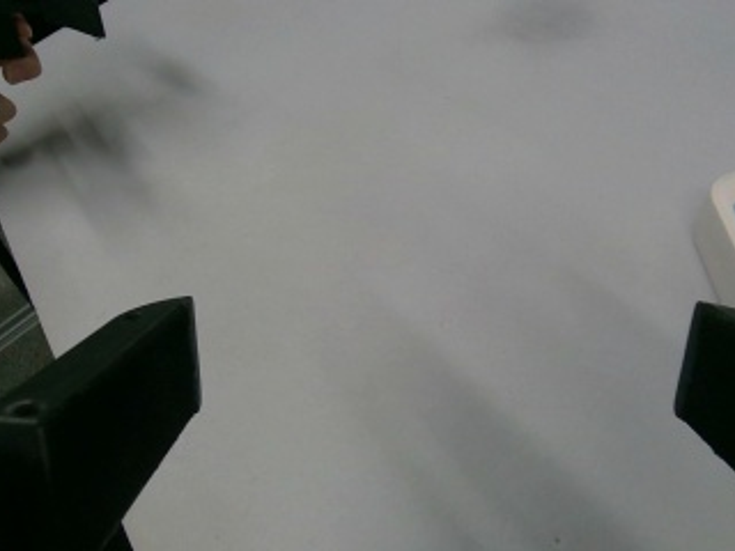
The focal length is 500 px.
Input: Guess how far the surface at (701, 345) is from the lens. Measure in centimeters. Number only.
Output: 8.6
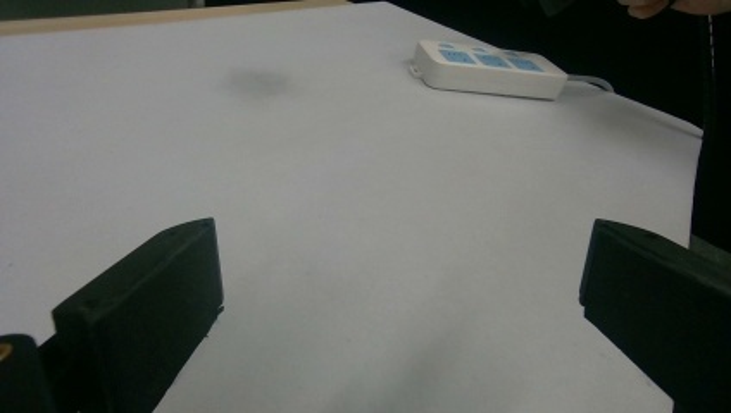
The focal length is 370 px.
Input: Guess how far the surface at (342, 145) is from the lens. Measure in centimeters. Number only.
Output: 28.1
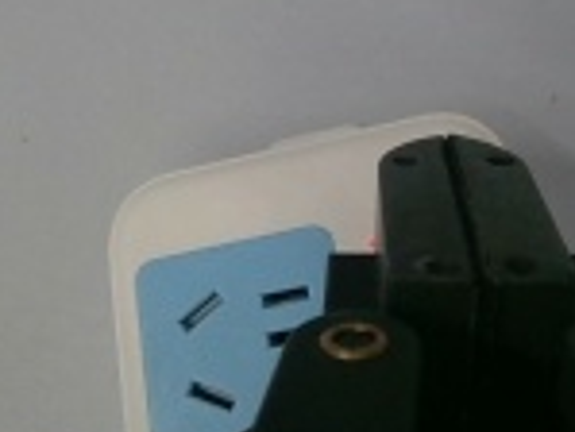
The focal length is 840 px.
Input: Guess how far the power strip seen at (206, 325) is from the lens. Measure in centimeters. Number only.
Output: 14.0
